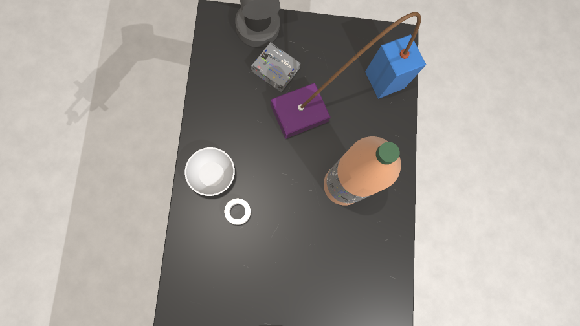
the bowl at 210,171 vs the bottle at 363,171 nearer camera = bottle
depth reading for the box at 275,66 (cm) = 90.3
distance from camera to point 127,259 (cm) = 145.1
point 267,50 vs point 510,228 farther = point 510,228
